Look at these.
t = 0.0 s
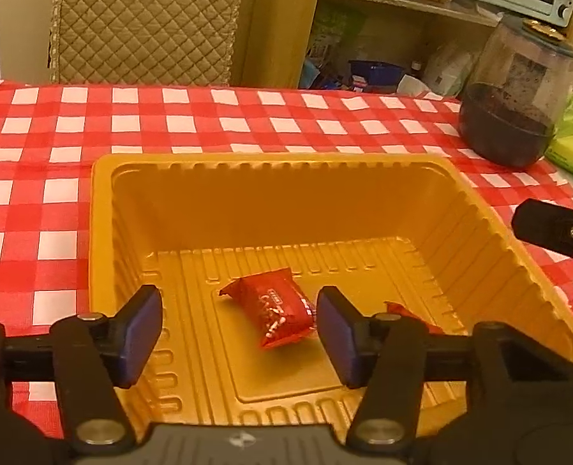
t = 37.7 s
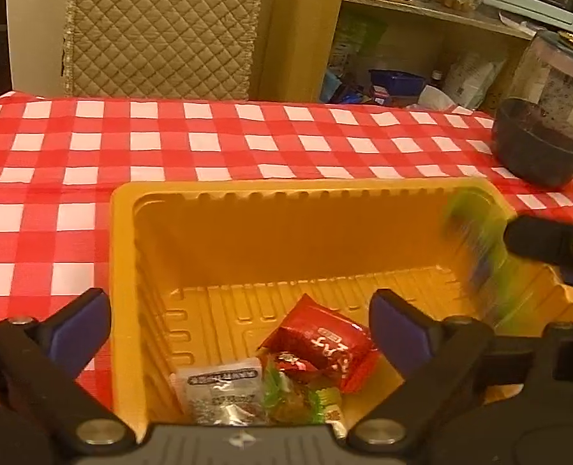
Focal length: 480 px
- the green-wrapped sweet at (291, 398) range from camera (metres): 0.23
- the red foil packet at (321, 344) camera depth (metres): 0.26
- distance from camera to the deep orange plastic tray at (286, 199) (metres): 0.30
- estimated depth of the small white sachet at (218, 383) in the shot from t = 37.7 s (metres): 0.23
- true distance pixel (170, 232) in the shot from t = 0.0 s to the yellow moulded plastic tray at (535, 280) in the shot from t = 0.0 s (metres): 0.25
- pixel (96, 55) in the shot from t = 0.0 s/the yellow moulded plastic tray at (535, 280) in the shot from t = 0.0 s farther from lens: pixel (96, 55) in the shot from t = 0.0 s
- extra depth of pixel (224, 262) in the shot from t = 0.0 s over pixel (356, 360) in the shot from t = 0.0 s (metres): 0.24
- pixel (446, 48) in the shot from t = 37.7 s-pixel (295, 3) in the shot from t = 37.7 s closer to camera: pixel (295, 3) in the shot from t = 37.7 s
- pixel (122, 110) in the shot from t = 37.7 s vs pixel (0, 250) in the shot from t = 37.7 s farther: pixel (122, 110) in the shot from t = 37.7 s
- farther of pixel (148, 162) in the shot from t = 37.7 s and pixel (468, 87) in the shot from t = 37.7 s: pixel (468, 87) in the shot from t = 37.7 s
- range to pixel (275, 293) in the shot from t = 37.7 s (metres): 0.32
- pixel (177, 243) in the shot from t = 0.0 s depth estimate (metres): 0.33
